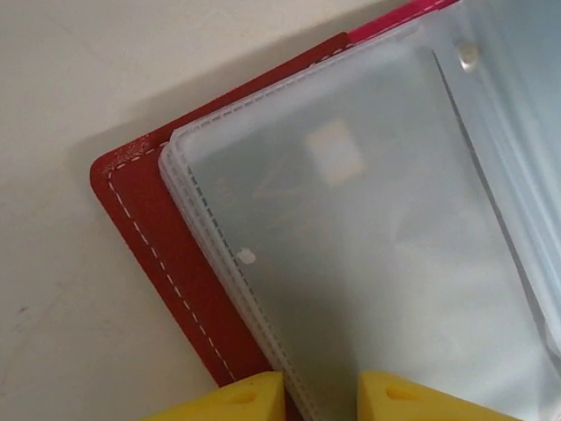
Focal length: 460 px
Quick one: depth of the holder at pixel (157, 243) in millimeters? Answer in a sentence.
In this image, the depth of the holder at pixel (157, 243) is roughly 93 mm.
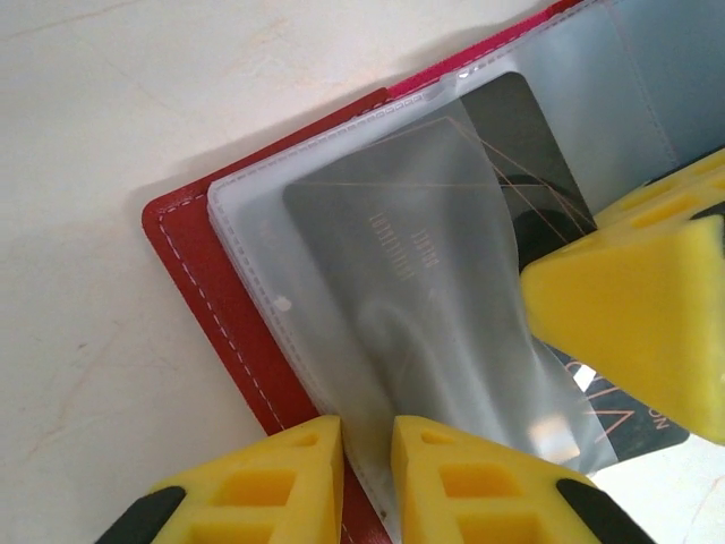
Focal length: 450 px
Quick one: depth of the surface at (313, 178) in millimeters? Answer in a sentence.
In this image, the depth of the surface at (313, 178) is roughly 89 mm.
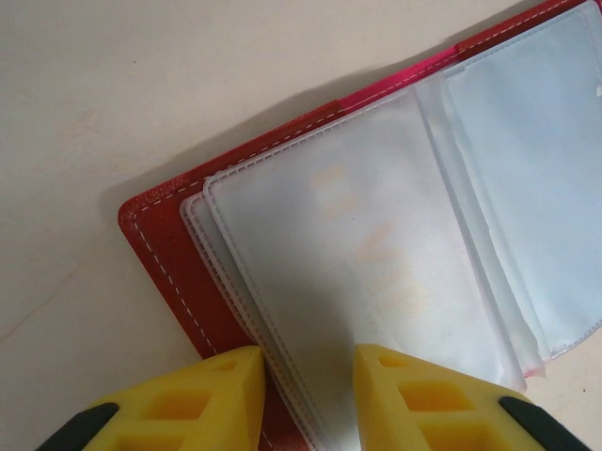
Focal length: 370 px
Quick one: depth of the red cover at pixel (160, 244) in millimeters? Answer in a sentence.
In this image, the depth of the red cover at pixel (160, 244) is roughly 85 mm.
